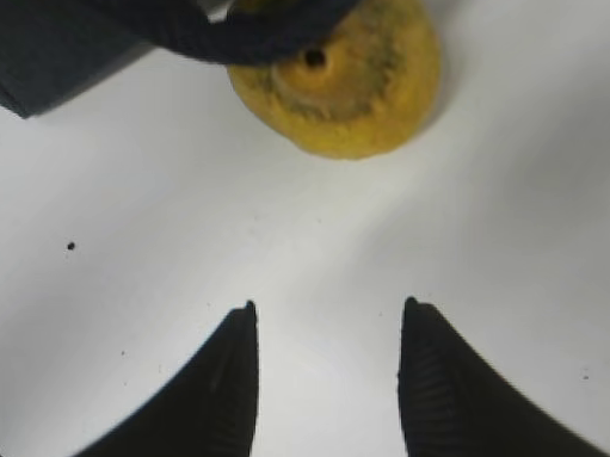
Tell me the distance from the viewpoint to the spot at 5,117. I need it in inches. 9.9 inches
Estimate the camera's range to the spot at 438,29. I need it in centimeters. 21.9 centimeters
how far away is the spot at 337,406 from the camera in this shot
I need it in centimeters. 21.9 centimeters
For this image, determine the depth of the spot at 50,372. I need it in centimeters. 24.2 centimeters
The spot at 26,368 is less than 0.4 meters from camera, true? yes
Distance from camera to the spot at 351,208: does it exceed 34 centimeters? no
